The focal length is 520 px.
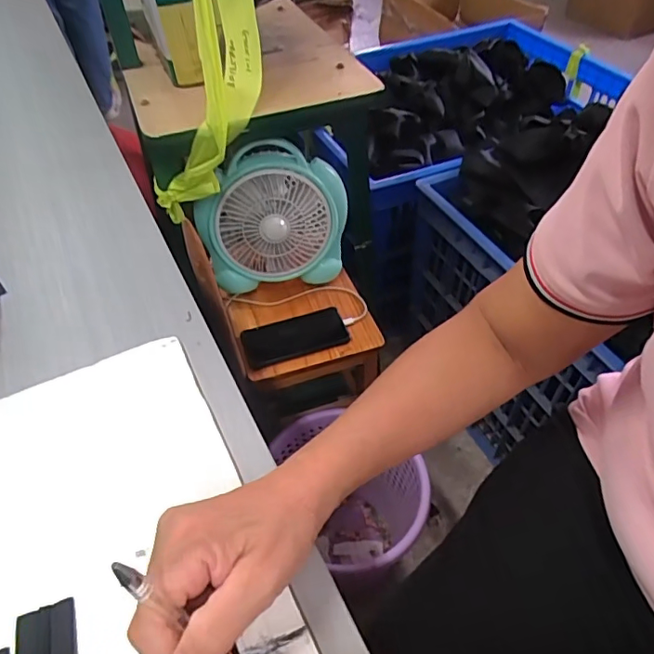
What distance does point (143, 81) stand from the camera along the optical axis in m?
0.76

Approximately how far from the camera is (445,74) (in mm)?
1432

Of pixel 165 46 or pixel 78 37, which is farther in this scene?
pixel 78 37

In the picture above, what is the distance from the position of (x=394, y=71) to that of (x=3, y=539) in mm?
1409

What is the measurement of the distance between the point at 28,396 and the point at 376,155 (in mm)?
988

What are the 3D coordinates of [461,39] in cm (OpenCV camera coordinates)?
(38.1, -81.5, 147.8)

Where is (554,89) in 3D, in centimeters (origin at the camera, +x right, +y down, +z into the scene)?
(61.6, -64.4, 141.4)

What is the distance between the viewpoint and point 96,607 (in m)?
0.30

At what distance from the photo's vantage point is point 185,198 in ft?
2.39

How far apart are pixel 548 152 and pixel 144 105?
681 millimetres

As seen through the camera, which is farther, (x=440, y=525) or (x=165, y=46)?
(x=440, y=525)

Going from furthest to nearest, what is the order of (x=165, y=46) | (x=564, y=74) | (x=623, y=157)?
(x=564, y=74) > (x=165, y=46) > (x=623, y=157)

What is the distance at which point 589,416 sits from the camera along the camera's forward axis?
0.44 metres

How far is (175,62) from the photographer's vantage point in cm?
72.7

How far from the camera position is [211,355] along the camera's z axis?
0.43 metres

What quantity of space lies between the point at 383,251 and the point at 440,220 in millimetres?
185

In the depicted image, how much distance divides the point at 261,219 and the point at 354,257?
0.33 m

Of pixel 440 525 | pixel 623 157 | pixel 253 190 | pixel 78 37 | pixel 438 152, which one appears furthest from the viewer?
pixel 78 37

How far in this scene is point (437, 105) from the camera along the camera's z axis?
1.35 meters

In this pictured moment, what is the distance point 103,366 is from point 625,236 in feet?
1.22

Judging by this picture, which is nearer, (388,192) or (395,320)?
(388,192)

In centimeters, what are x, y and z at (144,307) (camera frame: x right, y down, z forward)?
(-16.9, -1.8, 48.2)

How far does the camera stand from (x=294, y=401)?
1131 millimetres
